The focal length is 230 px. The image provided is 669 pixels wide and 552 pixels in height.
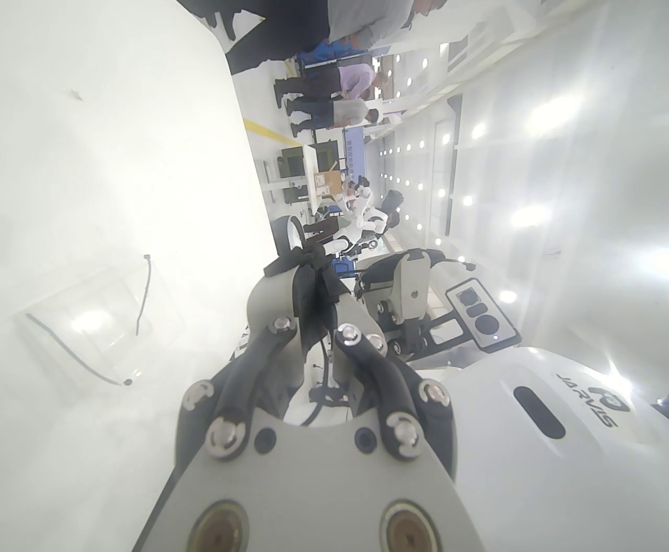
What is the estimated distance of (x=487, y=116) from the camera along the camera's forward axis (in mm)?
3891

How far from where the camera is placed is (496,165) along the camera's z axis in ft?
12.62

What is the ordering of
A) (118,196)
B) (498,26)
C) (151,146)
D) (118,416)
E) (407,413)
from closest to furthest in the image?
(407,413) → (118,416) → (118,196) → (151,146) → (498,26)

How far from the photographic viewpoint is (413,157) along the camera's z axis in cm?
606.5

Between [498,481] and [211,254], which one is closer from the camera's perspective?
[498,481]

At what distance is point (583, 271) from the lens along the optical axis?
2834mm

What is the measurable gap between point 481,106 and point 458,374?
532.4 cm

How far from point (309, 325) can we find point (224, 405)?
6.1 cm

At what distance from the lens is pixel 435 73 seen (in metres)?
4.65

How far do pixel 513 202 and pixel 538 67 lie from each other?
1.71 meters

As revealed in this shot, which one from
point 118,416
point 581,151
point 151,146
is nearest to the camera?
point 118,416

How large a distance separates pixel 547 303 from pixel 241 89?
4665 millimetres

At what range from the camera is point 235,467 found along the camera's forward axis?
0.174ft

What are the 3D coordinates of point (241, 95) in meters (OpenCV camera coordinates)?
(-0.807, -1.800, 2.348)

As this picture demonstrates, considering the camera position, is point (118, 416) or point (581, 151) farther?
point (581, 151)

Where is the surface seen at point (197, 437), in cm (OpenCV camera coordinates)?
(-3.4, 4.4, 6.3)

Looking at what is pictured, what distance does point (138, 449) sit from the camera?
0.26 m

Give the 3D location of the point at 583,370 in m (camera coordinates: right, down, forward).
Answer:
(0.381, 0.140, 0.339)

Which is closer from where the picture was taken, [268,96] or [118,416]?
[118,416]

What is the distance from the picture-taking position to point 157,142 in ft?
1.11

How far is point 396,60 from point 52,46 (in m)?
7.55

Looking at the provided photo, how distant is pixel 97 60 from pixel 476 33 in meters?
5.46

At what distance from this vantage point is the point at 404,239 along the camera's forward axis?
625.6 cm
